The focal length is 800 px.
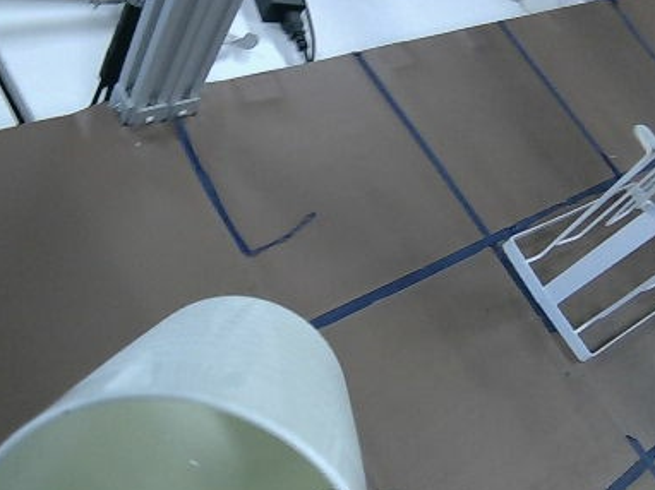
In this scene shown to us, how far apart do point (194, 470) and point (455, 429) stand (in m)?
0.450

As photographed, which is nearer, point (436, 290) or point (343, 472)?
point (343, 472)

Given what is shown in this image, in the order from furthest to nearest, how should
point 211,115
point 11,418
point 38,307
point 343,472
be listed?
point 211,115
point 38,307
point 11,418
point 343,472

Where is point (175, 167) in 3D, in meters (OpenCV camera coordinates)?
(-0.123, -0.063, 0.643)

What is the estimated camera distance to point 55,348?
0.527 metres

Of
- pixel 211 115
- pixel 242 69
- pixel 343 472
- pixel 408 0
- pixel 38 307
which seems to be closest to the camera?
pixel 343 472

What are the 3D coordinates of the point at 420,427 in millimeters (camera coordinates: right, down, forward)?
(73, 142, 618)

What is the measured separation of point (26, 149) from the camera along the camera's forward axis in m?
0.592

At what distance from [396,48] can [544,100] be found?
194mm

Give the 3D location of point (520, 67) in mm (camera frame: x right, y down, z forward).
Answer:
(223, -206, 929)

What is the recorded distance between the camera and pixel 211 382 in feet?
0.499

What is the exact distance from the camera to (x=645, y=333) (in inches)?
31.09

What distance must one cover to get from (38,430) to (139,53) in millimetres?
476

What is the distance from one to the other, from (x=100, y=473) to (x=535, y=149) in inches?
29.28

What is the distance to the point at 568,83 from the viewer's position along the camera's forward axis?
37.66 inches

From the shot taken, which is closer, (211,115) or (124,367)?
(124,367)

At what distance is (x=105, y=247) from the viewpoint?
580mm

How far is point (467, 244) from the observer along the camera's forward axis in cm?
74.6

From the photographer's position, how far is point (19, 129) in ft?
1.956

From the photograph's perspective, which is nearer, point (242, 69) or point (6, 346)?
point (6, 346)

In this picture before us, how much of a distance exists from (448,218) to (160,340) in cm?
59.1

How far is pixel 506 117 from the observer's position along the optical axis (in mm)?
870
